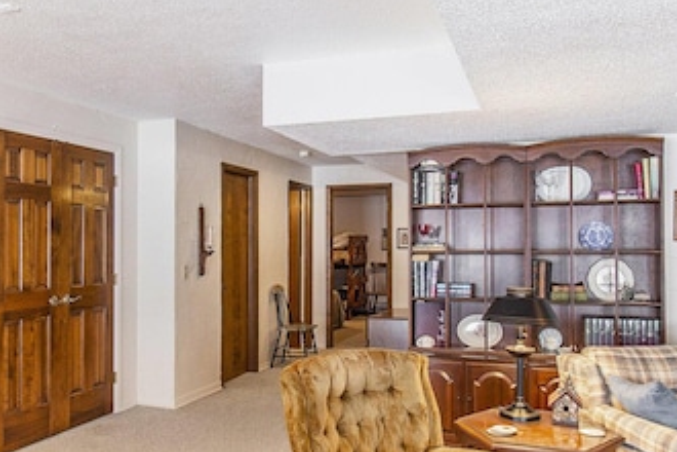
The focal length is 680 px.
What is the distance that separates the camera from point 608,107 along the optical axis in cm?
375

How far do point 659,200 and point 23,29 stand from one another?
3832 mm

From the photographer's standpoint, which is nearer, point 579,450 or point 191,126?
point 579,450

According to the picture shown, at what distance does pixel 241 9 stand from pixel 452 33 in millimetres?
1004

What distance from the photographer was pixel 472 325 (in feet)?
16.0

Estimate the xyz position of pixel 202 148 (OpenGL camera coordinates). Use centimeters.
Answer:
(-122, 68, -600)

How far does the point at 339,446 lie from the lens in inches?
98.6

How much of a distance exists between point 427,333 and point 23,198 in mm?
2981

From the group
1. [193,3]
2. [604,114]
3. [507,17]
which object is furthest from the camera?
[604,114]

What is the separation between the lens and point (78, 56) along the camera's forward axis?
12.2ft

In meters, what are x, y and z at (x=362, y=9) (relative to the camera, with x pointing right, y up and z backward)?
(0.10, 0.96, -3.08)

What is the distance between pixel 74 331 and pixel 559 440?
138 inches

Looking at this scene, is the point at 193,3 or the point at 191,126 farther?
the point at 191,126

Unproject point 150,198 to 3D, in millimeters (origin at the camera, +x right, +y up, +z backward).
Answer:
(-1565, 225, -5571)

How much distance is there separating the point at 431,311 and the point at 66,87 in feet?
9.77

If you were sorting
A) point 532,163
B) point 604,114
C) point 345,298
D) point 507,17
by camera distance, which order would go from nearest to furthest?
1. point 507,17
2. point 604,114
3. point 532,163
4. point 345,298

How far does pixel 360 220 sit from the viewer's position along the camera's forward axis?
43.0ft

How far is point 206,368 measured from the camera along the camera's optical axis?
601 cm

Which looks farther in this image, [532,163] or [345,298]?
[345,298]

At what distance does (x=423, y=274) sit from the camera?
4.99 metres

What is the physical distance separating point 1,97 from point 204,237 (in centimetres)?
220

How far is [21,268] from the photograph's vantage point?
4367mm

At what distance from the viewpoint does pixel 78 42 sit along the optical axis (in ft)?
11.3
